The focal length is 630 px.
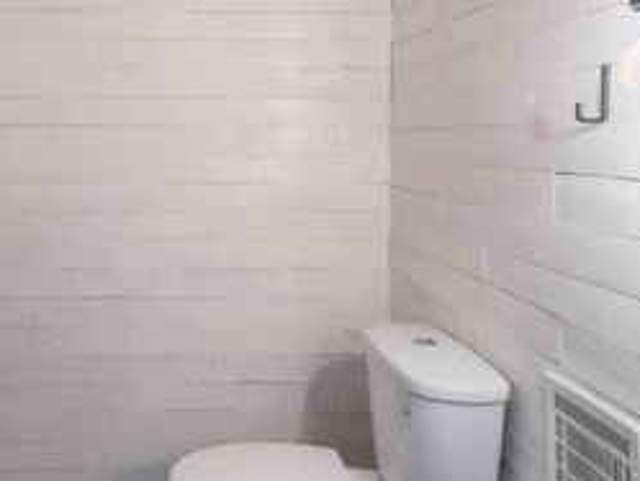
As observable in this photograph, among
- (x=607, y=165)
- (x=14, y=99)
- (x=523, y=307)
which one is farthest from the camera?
(x=14, y=99)

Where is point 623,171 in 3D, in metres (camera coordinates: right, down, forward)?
(0.47, -0.13, 1.19)

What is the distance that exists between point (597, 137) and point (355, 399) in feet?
4.32

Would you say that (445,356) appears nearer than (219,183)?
Yes

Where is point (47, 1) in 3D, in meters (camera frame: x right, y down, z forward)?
(-0.89, -0.78, 1.83)

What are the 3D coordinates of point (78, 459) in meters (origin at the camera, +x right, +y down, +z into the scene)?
(-0.83, 0.73, 2.13)

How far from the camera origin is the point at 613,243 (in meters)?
1.23

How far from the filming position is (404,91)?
205 cm

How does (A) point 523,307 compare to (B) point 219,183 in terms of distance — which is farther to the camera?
(B) point 219,183

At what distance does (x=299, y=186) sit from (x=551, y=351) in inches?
37.8

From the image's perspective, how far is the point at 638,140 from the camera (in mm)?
1156

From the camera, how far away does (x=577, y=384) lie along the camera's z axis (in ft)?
4.40

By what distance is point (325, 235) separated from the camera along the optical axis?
2.18 m

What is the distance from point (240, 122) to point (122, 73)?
0.43 metres

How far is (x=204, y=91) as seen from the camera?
6.60 feet

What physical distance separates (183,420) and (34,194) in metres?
0.91

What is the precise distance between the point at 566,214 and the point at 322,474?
863 millimetres

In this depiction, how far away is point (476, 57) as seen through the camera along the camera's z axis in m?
1.62

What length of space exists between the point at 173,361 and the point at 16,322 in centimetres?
54

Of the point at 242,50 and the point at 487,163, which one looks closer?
the point at 487,163

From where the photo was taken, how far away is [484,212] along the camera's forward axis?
1.62 m

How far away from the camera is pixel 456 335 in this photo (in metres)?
1.79

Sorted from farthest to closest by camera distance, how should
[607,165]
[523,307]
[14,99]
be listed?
[14,99] → [523,307] → [607,165]
